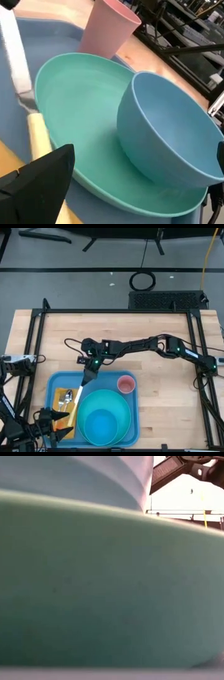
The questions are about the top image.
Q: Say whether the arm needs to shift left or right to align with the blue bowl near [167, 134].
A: My answer: right.
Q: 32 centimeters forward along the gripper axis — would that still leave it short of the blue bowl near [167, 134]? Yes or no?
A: no
